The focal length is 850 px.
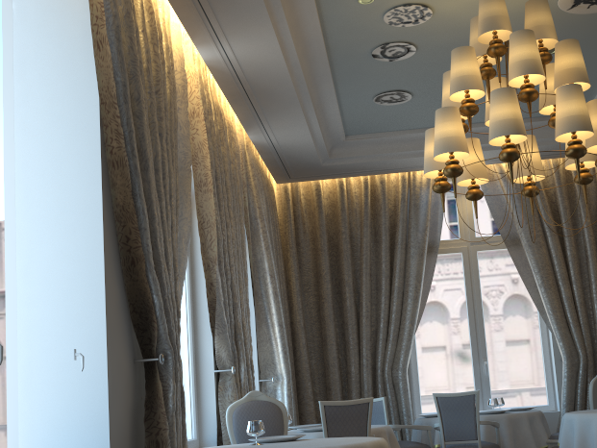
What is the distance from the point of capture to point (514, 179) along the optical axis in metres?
6.90

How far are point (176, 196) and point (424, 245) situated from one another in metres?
5.49

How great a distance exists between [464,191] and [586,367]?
2870mm

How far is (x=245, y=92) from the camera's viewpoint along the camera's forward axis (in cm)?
824

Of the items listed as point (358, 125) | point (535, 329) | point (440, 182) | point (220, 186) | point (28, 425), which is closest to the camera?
point (28, 425)

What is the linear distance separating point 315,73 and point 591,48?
270 centimetres

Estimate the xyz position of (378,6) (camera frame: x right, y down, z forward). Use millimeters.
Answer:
(667, -1811, 7199)

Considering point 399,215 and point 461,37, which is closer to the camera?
point 461,37

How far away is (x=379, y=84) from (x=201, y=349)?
3344mm

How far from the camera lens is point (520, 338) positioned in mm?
17496

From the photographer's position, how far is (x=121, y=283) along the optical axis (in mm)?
5313

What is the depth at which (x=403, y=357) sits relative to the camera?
1080 centimetres

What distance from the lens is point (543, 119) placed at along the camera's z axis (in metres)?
10.3

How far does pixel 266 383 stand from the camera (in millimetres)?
10082

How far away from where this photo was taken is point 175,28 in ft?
23.5

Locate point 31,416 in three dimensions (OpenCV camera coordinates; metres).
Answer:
(-1.54, 1.11, 4.90)

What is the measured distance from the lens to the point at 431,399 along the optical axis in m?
17.5

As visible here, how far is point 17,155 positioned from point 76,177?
0.40 meters

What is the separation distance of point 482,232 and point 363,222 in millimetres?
7328

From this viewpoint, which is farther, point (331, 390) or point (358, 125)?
point (331, 390)

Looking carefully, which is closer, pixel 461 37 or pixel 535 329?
pixel 461 37

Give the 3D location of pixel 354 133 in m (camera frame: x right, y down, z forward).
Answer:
(0.68, -1.11, 10.51)

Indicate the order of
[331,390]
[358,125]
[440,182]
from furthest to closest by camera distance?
[331,390]
[358,125]
[440,182]
